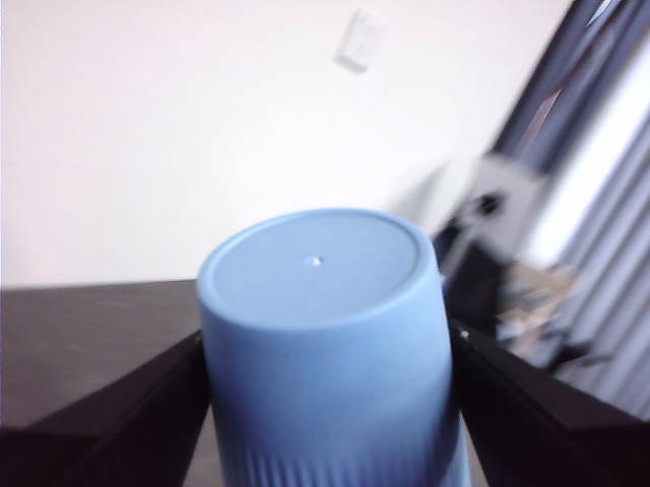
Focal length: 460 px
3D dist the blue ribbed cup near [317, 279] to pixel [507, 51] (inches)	46.7
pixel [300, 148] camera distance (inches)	33.0
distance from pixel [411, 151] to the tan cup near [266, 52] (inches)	Tan cup not visible.
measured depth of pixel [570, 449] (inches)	3.0
